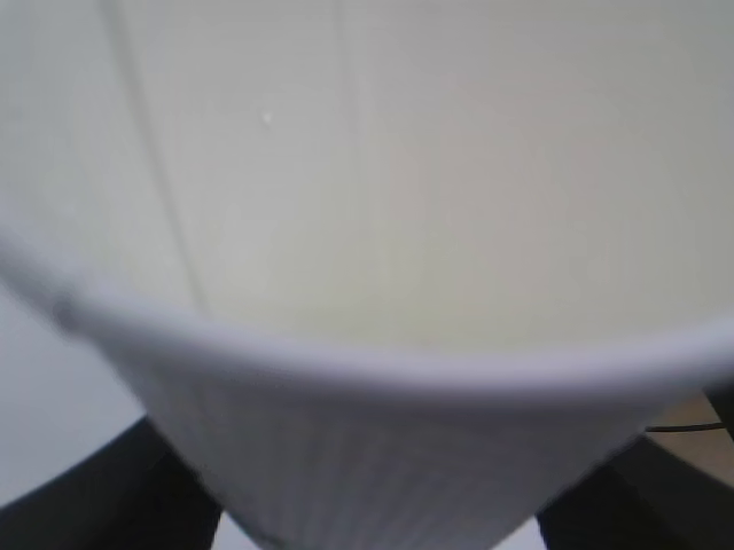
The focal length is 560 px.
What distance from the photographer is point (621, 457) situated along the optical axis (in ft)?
0.268

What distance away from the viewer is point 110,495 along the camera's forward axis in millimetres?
73

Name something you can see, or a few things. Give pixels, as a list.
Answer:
- cup [379,229]

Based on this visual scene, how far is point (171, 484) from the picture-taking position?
0.083 meters

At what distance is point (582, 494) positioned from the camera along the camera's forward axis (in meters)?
0.085

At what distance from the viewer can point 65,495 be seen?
0.245 ft

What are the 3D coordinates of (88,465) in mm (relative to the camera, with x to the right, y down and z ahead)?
(-39, 30, 81)

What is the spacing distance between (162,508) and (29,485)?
27.8cm

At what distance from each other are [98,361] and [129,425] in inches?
2.23

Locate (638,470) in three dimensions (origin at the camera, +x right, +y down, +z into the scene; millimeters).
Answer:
(37, 29, 78)

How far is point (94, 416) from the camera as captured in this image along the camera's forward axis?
1.086 feet

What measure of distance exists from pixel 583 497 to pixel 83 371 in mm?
343

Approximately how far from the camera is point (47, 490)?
0.246ft

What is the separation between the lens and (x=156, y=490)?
0.078m
